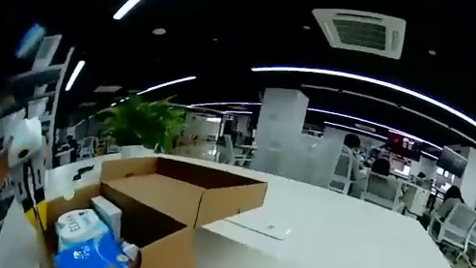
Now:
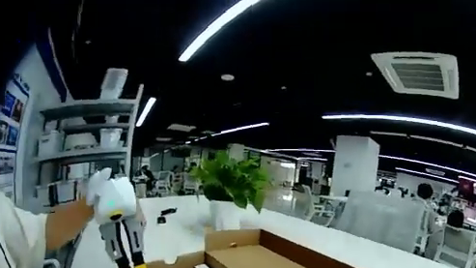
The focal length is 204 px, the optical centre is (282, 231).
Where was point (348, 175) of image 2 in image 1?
[273, 127]
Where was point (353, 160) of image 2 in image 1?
[280, 112]
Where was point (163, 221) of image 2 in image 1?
[79, 177]
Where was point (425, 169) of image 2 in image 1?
[354, 124]
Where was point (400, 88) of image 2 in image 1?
[337, 43]
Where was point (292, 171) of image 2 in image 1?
[216, 125]
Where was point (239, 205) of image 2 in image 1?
[148, 147]
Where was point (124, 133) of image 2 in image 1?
[50, 101]
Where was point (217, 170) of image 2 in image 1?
[129, 114]
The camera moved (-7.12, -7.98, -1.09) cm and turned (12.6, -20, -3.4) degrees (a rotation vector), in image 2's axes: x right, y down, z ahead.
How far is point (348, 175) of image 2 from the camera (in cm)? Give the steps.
Match in image 1: (273, 127)
Lens distortion: too large to triangulate
Depth ≈ 439.5 cm
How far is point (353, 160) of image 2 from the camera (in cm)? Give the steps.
Match in image 1: (280, 112)
Lens distortion: too large to triangulate
Depth ≈ 428.0 cm
